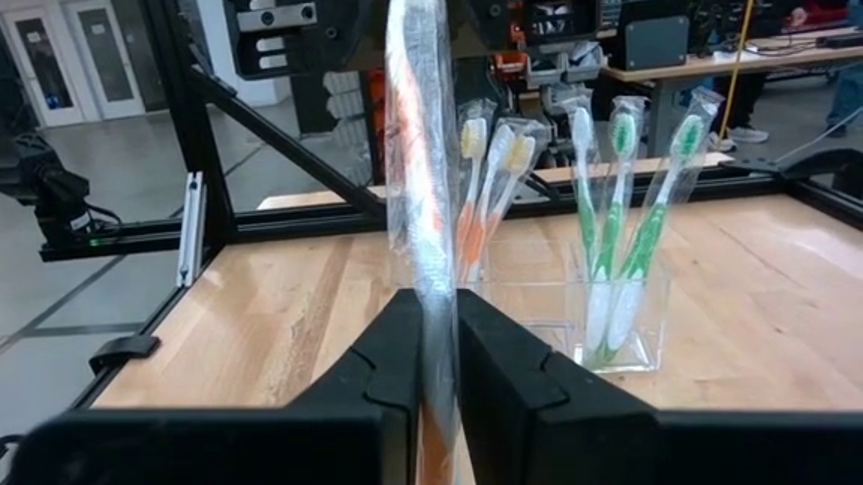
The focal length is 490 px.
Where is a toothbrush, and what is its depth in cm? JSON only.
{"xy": [685, 147], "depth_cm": 32.9}
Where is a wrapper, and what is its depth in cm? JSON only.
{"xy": [421, 117], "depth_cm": 12.5}
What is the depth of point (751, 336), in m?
0.36
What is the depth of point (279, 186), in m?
3.21
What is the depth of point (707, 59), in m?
1.89
